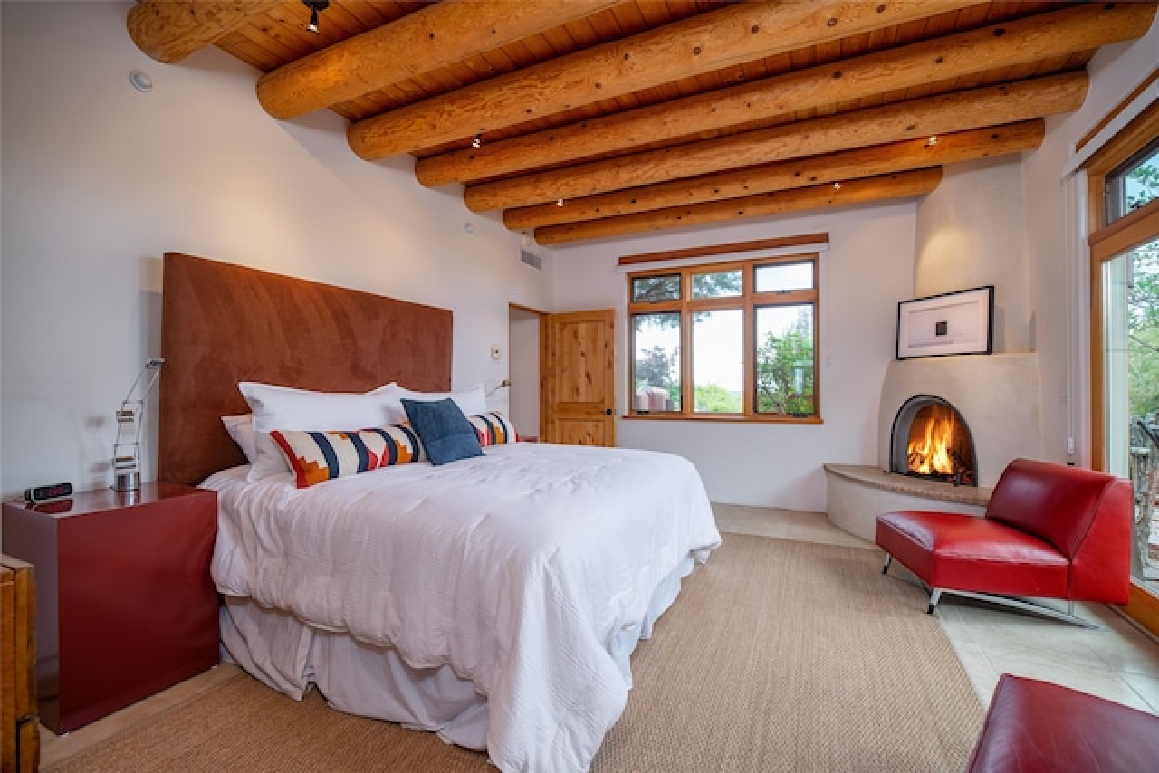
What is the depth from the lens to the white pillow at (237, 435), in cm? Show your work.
Opposite edges: (244, 414), (251, 464)
Real size across the view ≈ 25.9 cm
Apparent size = √((251 - 244)² + (464 - 414)²) = 50 px
Focal length ≈ 480 px
Distance = focal length × real size / apparent size = 480 × 25.9 / 50 = 248.6 cm
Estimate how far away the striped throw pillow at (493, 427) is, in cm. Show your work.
Opposite edges: (468, 417), (517, 439)
Real size across the view ≈ 36.3 cm
Apparent size = √((517 - 468)² + (439 - 417)²) = 54 px
Distance = focal length × real size / apparent size = 480 × 36.3 / 54 = 322.7 cm
